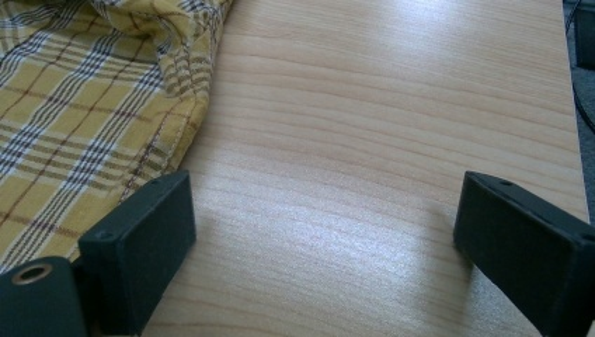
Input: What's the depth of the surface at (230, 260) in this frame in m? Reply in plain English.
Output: I'd estimate 0.098 meters.
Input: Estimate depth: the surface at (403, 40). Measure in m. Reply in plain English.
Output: Looks like 0.145 meters.
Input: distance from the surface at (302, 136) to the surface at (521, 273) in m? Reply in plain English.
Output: They're about 0.079 meters apart.
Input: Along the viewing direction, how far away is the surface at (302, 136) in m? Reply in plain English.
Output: 0.120 meters.
